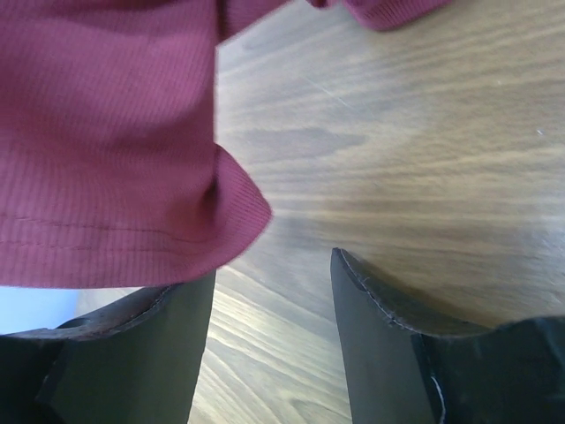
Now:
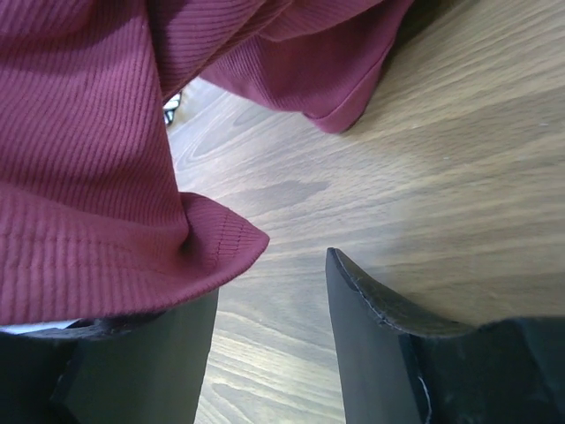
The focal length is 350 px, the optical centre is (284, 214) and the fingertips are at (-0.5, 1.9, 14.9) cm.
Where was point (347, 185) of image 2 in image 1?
[391, 145]
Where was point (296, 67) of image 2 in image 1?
out of view
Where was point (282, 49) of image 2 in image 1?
out of view
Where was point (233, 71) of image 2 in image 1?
out of view
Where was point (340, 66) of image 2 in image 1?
out of view
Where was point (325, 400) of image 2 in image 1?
[333, 379]
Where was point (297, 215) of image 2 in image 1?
[319, 171]
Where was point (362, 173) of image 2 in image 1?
[414, 133]
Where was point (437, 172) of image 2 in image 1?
[522, 148]
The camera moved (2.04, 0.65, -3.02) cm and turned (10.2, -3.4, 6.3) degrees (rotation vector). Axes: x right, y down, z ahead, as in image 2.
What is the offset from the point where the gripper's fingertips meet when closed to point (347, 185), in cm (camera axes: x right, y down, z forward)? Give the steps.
Match in image 1: (391, 145)
Lens distortion: small
Without the rotation = (391, 145) rotated by (-10.2, 3.4, -6.3) degrees = (407, 195)
Parallax in x = 407 - 347 = 60 px
Pixels from centre = 407 - 284 = 123 px
Depth = (focal length · move right - pixels from centre · move ahead) / parallax = (350 · 2.04 - 123 · (-3.02)) / 60 = (714 - (-371.46)) / 60 = 1085.46 / 60 = 18.1 cm
Right of the camera = (x - centre x) · depth / focal length = (347 - 284) · 18.1 / 350 = 3.3 cm
Down from the camera = (y - centre y) · depth / focal length = (185 - 214) · 18.1 / 350 = -1.5 cm
From the fingertips = (right, down, depth) - fingertips = (3.3, -1.5, 18.1) - (-0.5, 1.9, 14.9) = (3.8, -3.4, 3.2) cm
Is that point where the fingertips would close? no
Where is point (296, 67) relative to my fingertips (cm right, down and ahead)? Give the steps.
Match in image 1: out of view, so can't triangulate
Depth by eye ≈ 14.4 cm
Right of the camera = (x - centre x) · depth / focal length = (296 - 284) · 14.4 / 350 = 0.5 cm
Down from the camera = (y - centre y) · depth / focal length = (67 - 214) · 14.4 / 350 = -6.0 cm
From the fingertips = (right, down, depth) - fingertips = (0.5, -6.0, 14.4) - (-0.5, 1.9, 14.9) = (1.0, -7.9, -0.5) cm
Is that point where the fingertips would close? no
